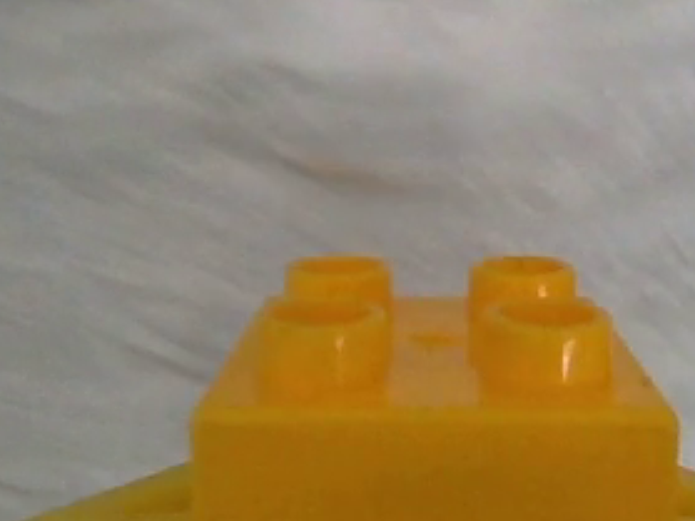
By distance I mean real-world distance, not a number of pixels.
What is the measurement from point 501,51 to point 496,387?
88 mm

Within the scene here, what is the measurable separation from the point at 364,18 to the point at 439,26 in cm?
1.1

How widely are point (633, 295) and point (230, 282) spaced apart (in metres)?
0.06

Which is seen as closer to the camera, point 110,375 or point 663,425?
point 663,425

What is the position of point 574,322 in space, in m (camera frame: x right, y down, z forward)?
(0.015, 0.004, 0.065)

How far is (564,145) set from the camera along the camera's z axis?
0.14 meters

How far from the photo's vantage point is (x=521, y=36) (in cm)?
14.1

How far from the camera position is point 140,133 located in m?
0.14

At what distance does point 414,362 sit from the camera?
69 millimetres

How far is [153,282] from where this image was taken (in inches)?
5.73

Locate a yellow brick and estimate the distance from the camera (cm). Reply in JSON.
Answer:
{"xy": [434, 472], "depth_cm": 5.8}

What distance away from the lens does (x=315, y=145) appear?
143mm

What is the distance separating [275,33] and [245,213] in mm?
27

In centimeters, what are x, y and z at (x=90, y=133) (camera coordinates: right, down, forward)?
(-3.7, -1.9, 14.4)

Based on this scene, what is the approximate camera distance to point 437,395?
61 millimetres

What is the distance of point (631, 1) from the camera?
140mm

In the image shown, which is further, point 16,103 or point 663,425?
point 16,103

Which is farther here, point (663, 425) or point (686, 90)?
point (686, 90)
